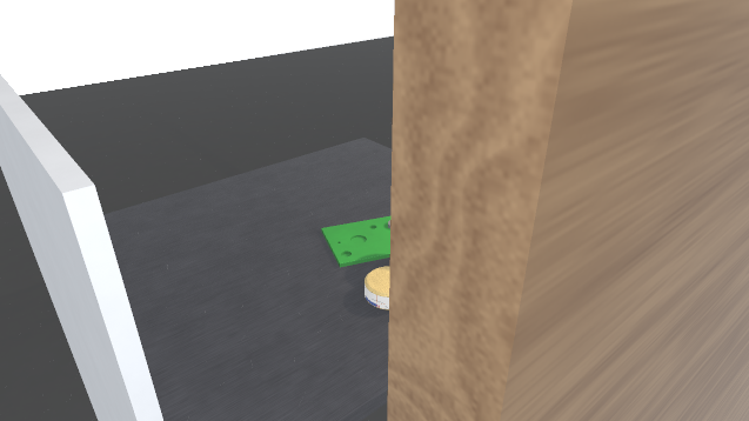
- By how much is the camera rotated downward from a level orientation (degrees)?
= 29
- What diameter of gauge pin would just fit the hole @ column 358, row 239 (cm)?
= 3.3
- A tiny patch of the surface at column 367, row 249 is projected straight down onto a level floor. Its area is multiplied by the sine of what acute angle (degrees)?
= 89
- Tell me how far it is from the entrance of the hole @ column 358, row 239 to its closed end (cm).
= 0.4
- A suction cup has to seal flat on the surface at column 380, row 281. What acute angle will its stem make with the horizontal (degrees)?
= 90
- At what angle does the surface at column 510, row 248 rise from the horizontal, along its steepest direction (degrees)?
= 90
